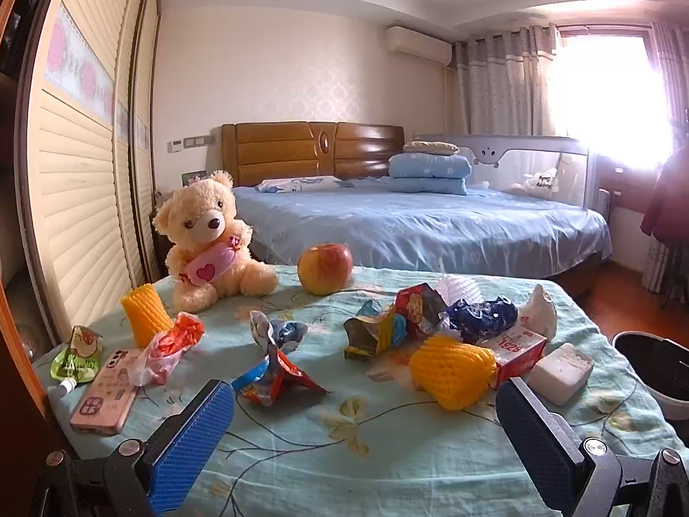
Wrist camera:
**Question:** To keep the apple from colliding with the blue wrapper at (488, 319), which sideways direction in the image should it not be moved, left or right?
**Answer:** Right.

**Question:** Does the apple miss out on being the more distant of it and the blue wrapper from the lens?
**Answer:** No.

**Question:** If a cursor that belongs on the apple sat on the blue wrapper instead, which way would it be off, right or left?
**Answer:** Right.

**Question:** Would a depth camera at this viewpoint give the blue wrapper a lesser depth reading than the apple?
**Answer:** Yes.

